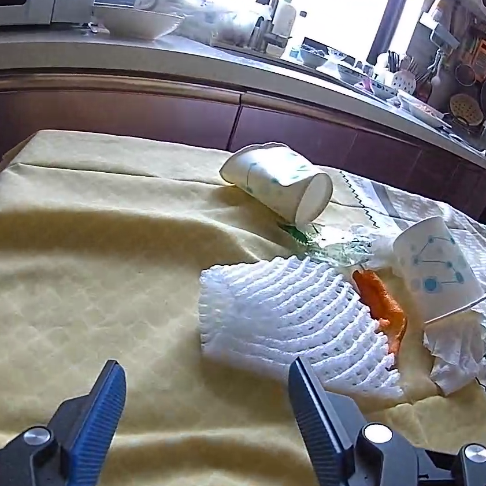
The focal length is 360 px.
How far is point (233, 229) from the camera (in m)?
0.24
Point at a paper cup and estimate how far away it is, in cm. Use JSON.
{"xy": [280, 182], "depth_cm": 28.0}
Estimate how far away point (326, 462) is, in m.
0.08
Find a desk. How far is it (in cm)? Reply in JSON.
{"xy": [63, 271], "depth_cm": 19.2}
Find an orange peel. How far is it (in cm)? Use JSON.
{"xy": [378, 301], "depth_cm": 23.5}
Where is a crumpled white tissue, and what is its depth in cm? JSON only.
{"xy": [454, 355], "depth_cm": 20.0}
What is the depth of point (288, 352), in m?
0.17
